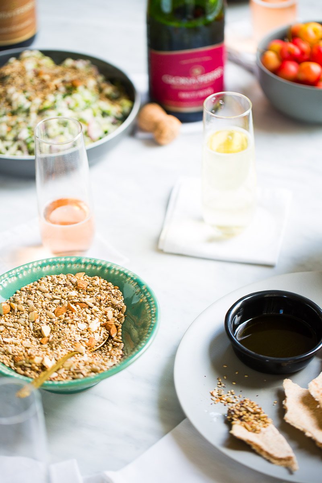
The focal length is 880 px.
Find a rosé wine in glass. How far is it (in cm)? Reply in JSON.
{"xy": [62, 186], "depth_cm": 81.4}
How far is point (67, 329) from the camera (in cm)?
71.8
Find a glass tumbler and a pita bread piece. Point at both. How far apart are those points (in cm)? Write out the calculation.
Glass tumbler: at (229, 163), depth ≈ 81.0 cm
Pita bread piece: at (260, 434), depth ≈ 64.6 cm
Gap across the image ≈ 21.4 cm
Depth gap = 81.0 - 64.6 = 16.4 cm
Total distance = √(gap across the image² + depth gap²) = √(21.4² + 16.4²) = 27.0 cm
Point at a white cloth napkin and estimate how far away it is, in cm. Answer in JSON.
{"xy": [203, 236], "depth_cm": 86.4}
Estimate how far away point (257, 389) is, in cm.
69.3
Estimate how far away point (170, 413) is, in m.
0.696
